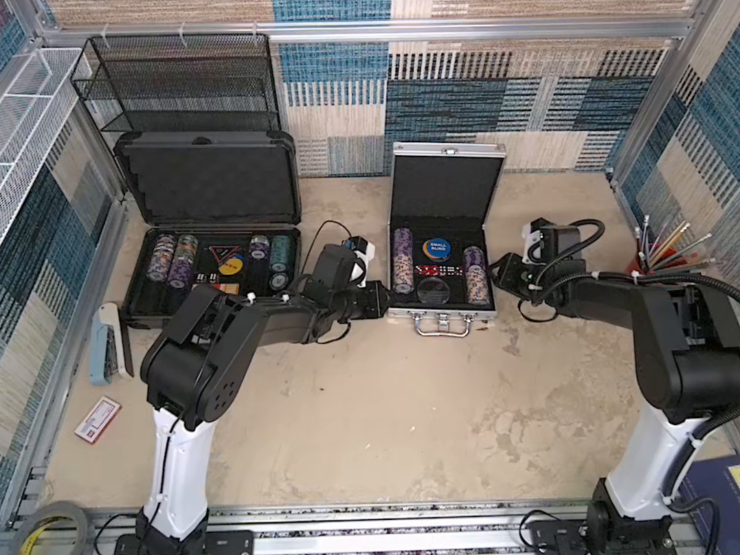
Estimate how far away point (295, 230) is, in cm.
107.9
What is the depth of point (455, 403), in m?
0.898
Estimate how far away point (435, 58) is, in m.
1.038
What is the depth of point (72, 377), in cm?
95.9
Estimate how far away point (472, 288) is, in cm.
99.6
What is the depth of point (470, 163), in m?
0.988
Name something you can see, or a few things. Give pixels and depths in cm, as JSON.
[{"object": "grey tape roll", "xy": [76, 513], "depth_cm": 77.1}, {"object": "purple mixed chip stack", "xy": [180, 270], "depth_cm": 102.1}, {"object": "small purple chip stack", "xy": [258, 248], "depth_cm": 105.8}, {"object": "blue orange chip stack", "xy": [157, 270], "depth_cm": 102.2}, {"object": "black mesh shelf rack", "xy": [150, 82], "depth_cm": 105.5}, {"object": "teal chip stack", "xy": [282, 245], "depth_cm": 105.9}]
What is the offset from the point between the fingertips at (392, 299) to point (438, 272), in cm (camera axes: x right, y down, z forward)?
9.5, -4.9, 4.8
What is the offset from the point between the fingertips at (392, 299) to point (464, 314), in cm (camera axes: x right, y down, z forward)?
13.1, 2.4, -2.2
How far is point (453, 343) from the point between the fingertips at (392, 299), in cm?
13.8
